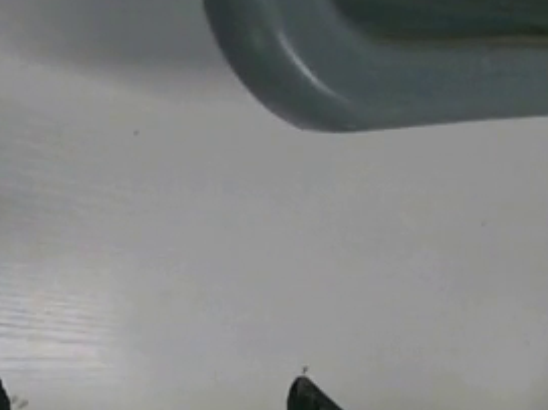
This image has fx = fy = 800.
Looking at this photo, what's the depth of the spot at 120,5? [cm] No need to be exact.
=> 28 cm.
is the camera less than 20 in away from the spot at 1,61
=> Yep.
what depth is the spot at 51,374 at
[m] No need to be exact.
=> 0.31 m.
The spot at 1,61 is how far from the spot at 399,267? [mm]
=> 261 mm.
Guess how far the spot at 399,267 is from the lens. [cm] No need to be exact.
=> 45 cm.
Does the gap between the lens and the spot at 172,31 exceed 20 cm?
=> Yep.
